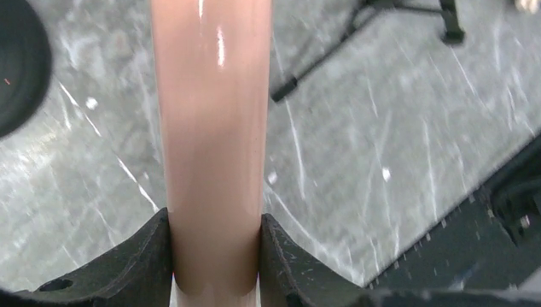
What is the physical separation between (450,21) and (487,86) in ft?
0.319

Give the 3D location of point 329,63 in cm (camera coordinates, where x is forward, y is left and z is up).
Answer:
(30.4, -4.6, 7.1)

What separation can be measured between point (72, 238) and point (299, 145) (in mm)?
182

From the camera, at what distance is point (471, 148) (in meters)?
0.365

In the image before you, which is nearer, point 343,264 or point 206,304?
point 206,304

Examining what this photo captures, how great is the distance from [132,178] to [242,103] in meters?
0.179

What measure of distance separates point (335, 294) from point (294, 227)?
9.16 inches

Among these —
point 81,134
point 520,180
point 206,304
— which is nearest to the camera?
point 206,304

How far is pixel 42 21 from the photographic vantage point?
22.5 centimetres

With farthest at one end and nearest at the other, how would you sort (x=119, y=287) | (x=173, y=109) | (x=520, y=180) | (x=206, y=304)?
(x=520, y=180) → (x=206, y=304) → (x=173, y=109) → (x=119, y=287)

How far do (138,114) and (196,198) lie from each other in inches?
6.44

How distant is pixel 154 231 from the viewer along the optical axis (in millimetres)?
111

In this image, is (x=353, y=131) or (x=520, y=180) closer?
(x=353, y=131)

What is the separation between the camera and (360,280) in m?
0.330

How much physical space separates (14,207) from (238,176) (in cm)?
19.9

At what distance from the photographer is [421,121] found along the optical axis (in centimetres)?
34.1

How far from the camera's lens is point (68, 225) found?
0.780ft

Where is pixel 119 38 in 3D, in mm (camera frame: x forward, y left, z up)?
(244, 102, 78)

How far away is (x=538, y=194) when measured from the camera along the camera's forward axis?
1.262ft

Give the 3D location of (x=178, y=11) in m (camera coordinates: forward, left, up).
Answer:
(0.090, 0.023, 0.035)

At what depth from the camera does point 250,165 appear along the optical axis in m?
0.110

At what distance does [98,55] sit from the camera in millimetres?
239

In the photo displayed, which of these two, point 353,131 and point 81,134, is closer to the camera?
point 81,134
